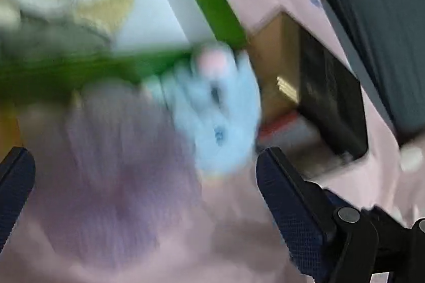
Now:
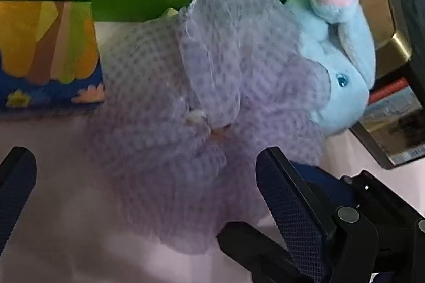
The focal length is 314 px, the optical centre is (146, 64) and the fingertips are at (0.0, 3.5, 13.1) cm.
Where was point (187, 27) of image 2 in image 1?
[69, 134]
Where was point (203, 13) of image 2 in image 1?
[85, 125]
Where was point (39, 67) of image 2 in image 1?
out of view
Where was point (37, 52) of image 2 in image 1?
out of view
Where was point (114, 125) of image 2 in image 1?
[39, 191]
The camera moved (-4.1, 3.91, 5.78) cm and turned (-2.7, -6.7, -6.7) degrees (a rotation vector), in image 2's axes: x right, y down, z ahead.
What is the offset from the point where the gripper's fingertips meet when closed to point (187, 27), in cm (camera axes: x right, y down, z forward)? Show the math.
Same point in image 1: (69, 134)
Lens distortion: small
Without the rotation = (69, 134) rotated by (2.7, 6.7, 6.7) degrees = (101, 110)
Disparity in x = 101 - 187 = -86 px
Pixels from centre = 101 - 146 = -45 px
Depth = (focal length × move right - pixels from centre × move ahead) / disparity = (314 × (-4.1) - (-45) × 5.78) / (-86) = (-1287.4 - (-260.1)) / (-86) = -1027.3 / (-86) = 11.9 cm
Right of the camera = (x - centre x) × depth / focal length = (187 - 146) × 11.9 / 314 = 1.6 cm
Down from the camera = (y - centre y) × depth / focal length = (27 - 64) × 11.9 / 314 = -1.4 cm
From the fingertips = (right, down, depth) - fingertips = (1.6, -1.4, 11.9) - (0.0, 3.5, 13.1) = (1.6, -4.9, -1.2) cm
Between the fingers? no
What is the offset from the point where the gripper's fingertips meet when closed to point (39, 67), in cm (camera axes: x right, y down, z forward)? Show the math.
Same point in image 1: out of view, so can't triangulate
Estimated depth ≈ 12.3 cm
Right of the camera ≈ -4.4 cm
Down from the camera ≈ 0.2 cm
From the fingertips = (right, down, depth) - fingertips = (-4.4, 0.2, 12.3) - (0.0, 3.5, 13.1) = (-4.4, -3.3, -0.8) cm
Between the fingers? no
